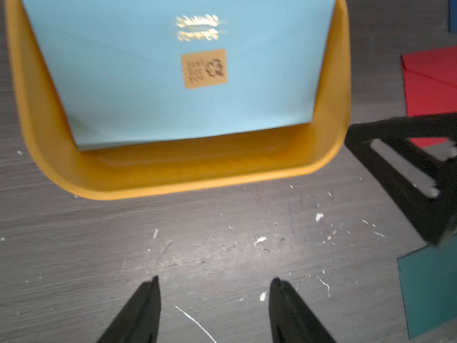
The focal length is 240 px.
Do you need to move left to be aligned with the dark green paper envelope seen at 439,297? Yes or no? no
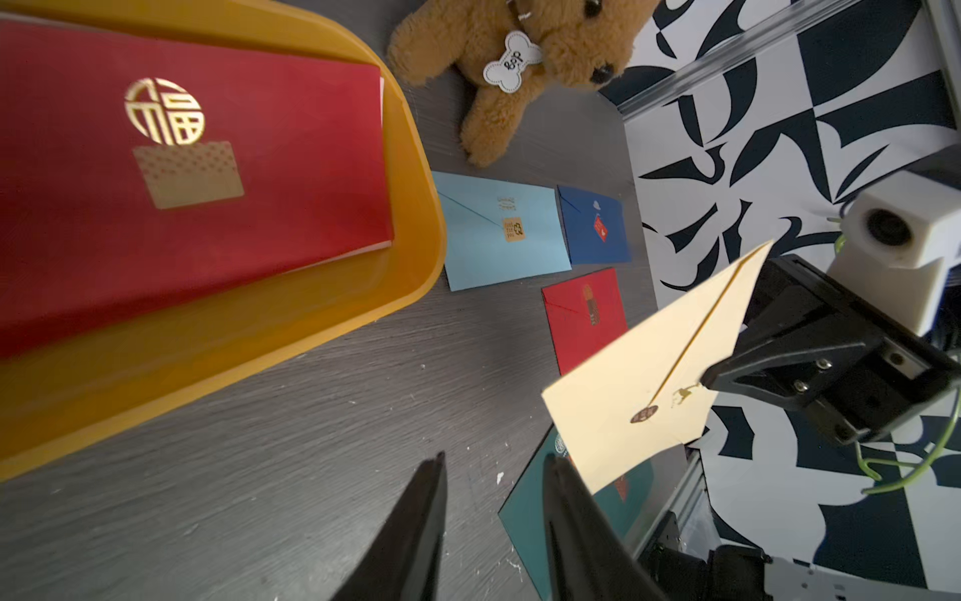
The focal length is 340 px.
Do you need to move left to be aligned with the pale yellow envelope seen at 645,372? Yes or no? no
